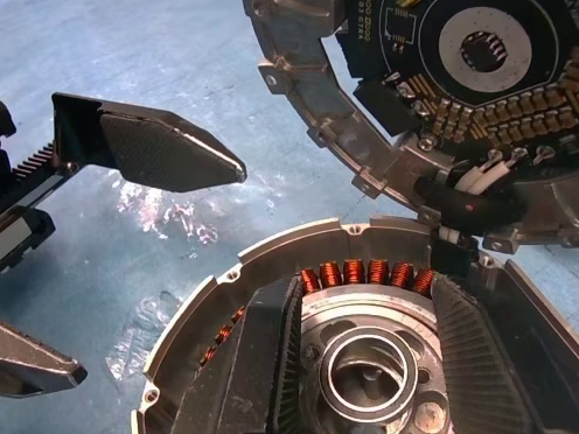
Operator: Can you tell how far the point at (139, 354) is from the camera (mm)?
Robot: 154
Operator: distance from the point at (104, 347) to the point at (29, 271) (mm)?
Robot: 57
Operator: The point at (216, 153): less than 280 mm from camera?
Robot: yes
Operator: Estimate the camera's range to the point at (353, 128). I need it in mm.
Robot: 104
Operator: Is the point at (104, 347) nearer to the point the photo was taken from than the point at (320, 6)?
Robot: no
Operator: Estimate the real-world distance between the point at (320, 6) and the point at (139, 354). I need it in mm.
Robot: 122
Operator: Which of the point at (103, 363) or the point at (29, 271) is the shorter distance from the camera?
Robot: point at (103, 363)
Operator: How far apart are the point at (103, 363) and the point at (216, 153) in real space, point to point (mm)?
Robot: 79
